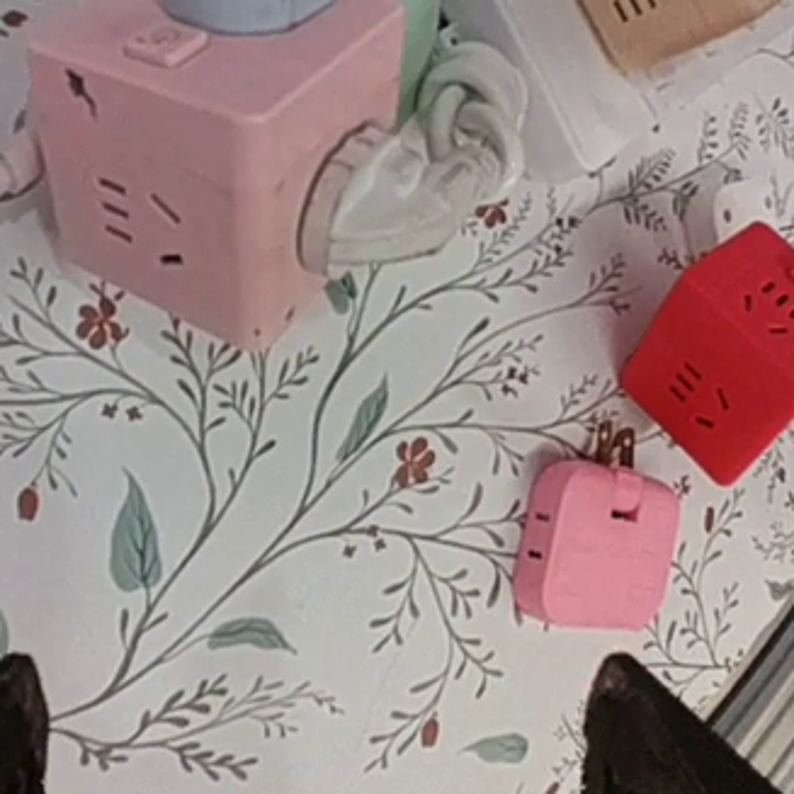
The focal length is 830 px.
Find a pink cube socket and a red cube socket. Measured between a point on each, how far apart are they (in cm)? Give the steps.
Pink cube socket: at (190, 139), depth ≈ 14.3 cm
Red cube socket: at (746, 338), depth ≈ 23.4 cm
Offset in the image plane ≈ 16.2 cm
Depth offset = 23.4 - 14.3 = 9.1 cm
Total distance = √(offset in the image plane² + depth offset²) = √(16.2² + 9.1²) = 18.6 cm
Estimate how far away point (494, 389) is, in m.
0.264
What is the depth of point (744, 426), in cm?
24.4
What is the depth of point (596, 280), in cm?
29.1
